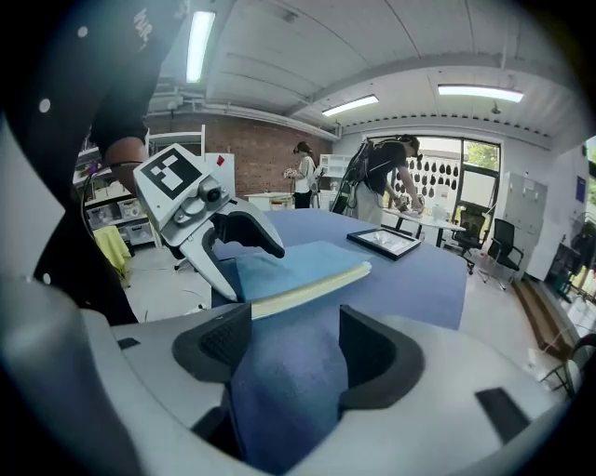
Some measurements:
- Which sits in front relative to the camera, pixel (332,184) or pixel (278,195)?
= pixel (278,195)
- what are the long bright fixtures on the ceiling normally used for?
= they're used to light up the room.
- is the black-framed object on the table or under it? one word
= on
- Where along the depth axis is pixel (312,139), counting from the camera, in meters?
= 3.88
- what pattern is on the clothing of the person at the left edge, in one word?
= dots
- How far is the brick wall at (256,149) from me, looking through this camera, in meters?
= 3.12
